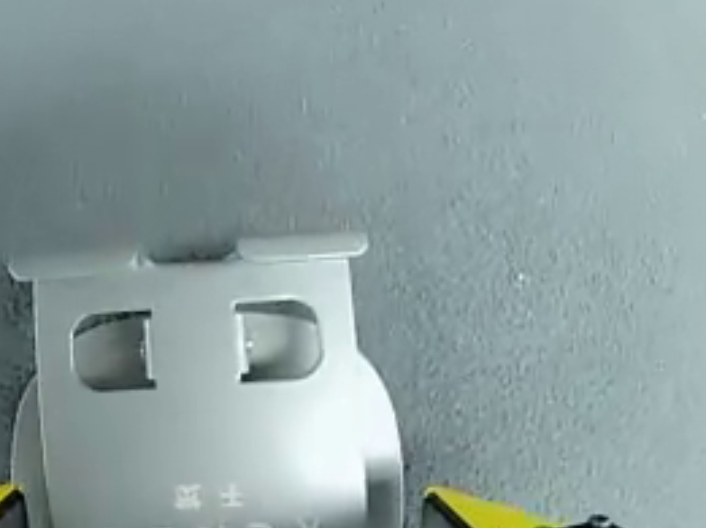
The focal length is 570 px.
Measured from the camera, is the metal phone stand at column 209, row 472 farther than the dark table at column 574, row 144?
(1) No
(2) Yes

(1) No

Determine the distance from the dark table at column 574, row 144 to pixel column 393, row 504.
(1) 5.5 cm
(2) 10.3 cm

(2) 10.3 cm

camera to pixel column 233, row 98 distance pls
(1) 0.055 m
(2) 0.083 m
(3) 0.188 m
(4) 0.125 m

(4) 0.125 m

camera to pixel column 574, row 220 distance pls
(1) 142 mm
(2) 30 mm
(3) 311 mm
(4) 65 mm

(1) 142 mm

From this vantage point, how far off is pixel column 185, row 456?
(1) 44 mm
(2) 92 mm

(2) 92 mm

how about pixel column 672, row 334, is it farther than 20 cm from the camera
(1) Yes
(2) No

(2) No

